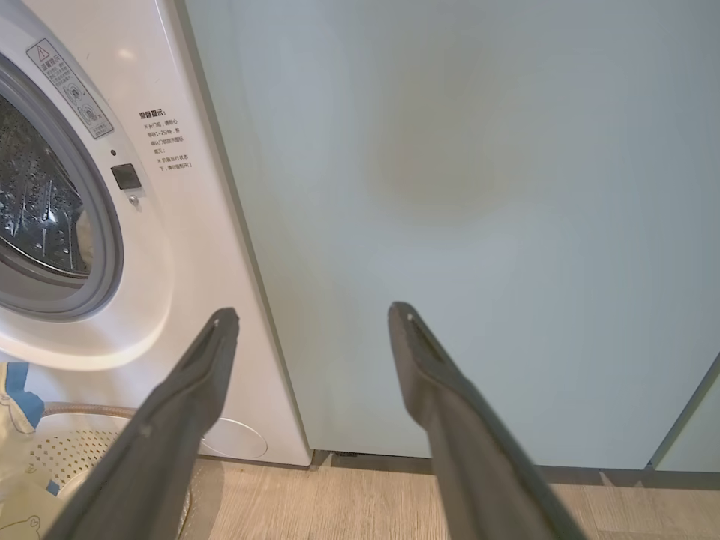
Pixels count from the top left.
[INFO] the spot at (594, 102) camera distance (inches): 10
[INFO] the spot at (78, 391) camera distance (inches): 19
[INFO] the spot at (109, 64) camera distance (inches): 9
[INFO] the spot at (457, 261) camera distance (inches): 12
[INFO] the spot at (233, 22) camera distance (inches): 9
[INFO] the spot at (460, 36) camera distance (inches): 9
